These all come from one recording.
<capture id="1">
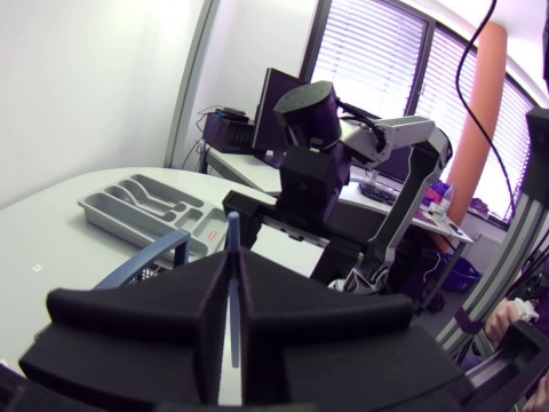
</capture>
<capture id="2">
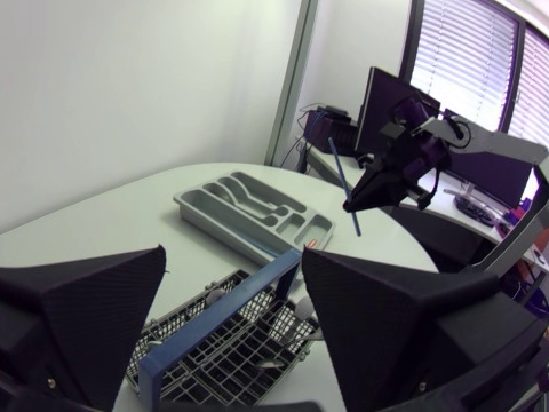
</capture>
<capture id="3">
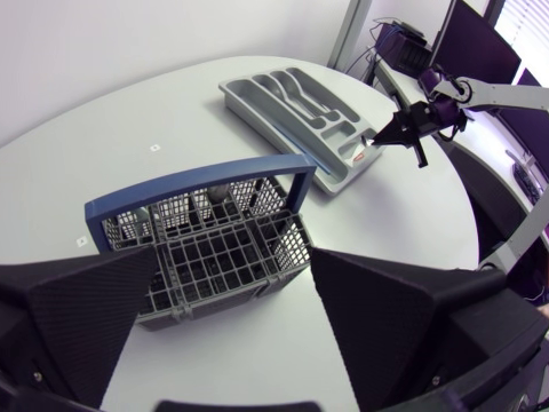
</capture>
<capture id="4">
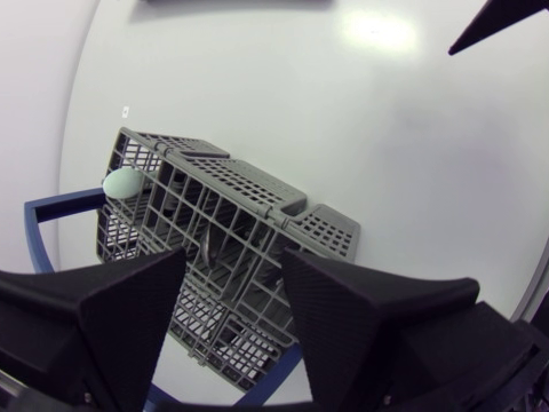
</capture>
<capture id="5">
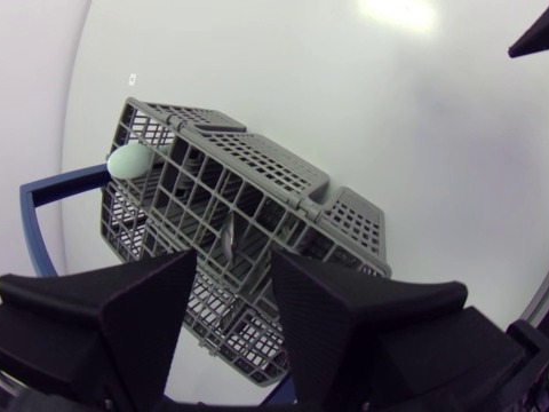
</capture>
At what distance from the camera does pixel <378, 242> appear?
Roughly 15.2 cm from the viewpoint.
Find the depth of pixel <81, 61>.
Pixel <81, 61> sits about 36.7 cm away.
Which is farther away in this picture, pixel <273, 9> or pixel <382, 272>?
Pixel <273, 9>, by depth.
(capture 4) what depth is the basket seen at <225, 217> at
About 16.8 cm from the camera.
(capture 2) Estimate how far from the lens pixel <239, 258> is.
Around 56.2 cm.
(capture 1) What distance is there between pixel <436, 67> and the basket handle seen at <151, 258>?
Around 307.6 cm, point to point.
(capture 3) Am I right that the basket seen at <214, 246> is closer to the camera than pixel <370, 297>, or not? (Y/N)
N.
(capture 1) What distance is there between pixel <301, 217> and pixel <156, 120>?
Straight line: 123.3 cm.
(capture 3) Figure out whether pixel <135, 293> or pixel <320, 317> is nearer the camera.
Pixel <135, 293> is nearer the lens.
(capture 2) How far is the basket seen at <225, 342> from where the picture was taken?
The depth is 25.5 cm.
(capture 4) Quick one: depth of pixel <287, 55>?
Somewhere near 24.6 cm.
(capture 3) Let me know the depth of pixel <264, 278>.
Around 25.9 cm.
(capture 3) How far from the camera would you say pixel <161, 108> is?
It's about 53.5 cm away.
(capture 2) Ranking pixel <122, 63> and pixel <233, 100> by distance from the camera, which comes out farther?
It's pixel <233, 100>.
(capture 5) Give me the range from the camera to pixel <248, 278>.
15.4 cm or so.
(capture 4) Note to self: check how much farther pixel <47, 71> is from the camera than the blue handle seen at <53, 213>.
19.9 cm farther.
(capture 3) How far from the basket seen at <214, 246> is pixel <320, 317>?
Looks like 21.3 cm.
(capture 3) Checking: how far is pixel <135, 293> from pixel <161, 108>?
They're about 56.4 cm apart.
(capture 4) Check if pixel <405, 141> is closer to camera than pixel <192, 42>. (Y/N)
Y.
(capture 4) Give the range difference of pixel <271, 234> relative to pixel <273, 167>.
Something like -11.8 cm.
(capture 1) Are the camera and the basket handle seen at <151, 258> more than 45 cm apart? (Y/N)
N.
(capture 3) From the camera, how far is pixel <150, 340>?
Somewhere near 28.7 cm.
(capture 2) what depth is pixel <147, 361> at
Roughly 13.8 cm from the viewpoint.
